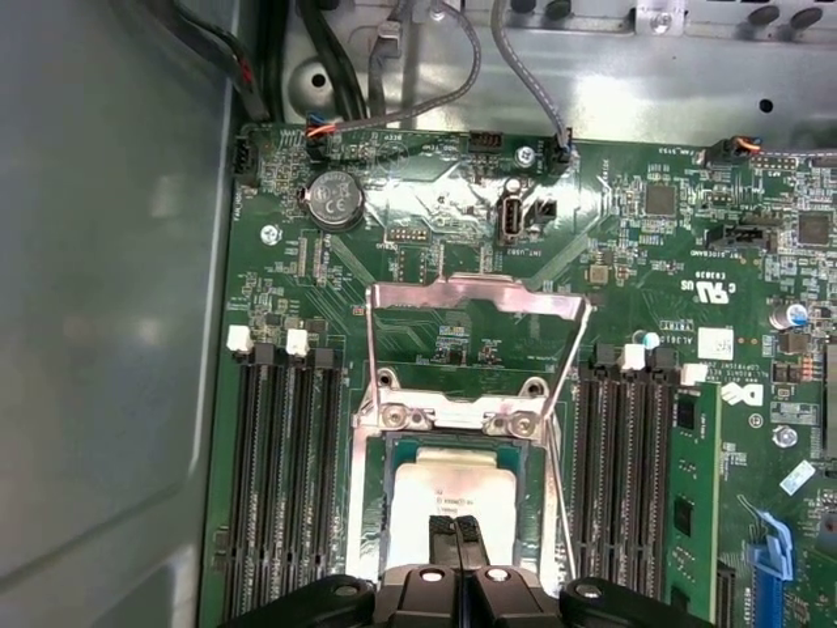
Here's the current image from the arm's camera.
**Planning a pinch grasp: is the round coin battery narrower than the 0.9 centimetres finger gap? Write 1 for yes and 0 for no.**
0

